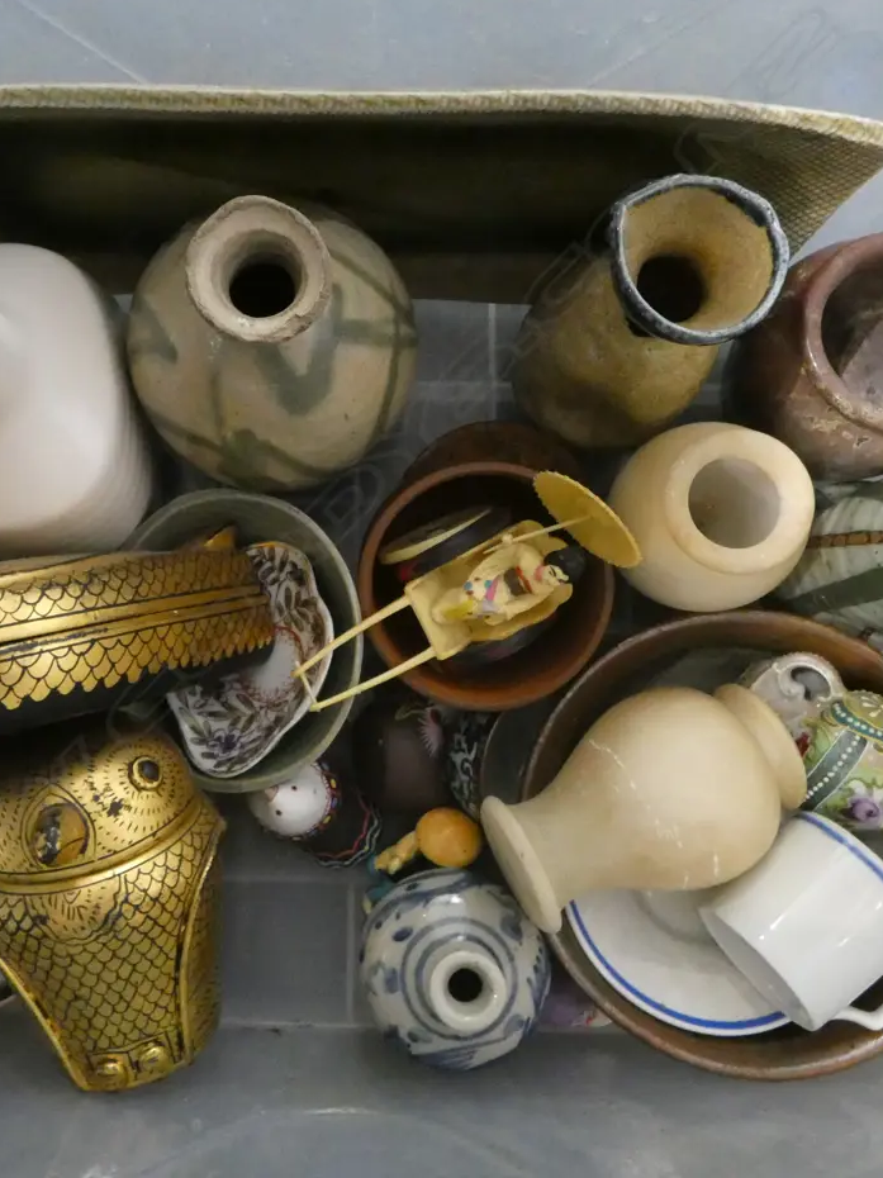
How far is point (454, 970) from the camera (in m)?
0.507
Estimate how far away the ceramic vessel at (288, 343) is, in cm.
51.6
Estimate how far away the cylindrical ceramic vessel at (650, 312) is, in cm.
51.8
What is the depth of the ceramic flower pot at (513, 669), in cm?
53.4
